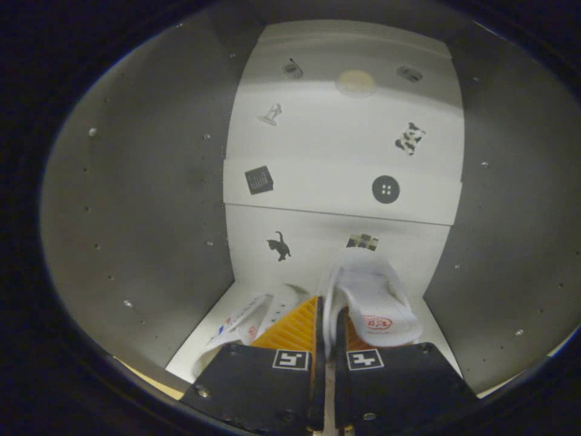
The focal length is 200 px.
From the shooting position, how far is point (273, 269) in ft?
0.985

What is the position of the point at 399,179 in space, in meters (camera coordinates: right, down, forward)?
(0.133, -0.057, 0.217)

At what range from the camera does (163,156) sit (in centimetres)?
16.1

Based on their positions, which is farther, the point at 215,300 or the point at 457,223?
the point at 215,300

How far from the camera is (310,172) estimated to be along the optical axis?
0.241 metres

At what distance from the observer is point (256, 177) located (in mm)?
259

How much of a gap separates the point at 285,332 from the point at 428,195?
243 millimetres

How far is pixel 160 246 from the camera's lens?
0.565 feet

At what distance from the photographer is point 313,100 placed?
21.7 cm

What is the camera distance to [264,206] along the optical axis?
26.7 centimetres

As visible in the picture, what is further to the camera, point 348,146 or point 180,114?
point 348,146

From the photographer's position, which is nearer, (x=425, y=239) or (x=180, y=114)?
(x=180, y=114)

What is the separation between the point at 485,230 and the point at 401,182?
0.419 feet

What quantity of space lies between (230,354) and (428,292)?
1.042ft

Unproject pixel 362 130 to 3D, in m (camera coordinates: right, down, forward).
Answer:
(0.084, -0.127, 0.214)

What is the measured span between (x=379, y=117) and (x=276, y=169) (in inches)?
6.11

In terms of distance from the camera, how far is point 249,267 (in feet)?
1.029

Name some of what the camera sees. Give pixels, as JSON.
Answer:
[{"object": "shoe cabinet", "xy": [126, 230]}, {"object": "white slipper", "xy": [377, 303]}]
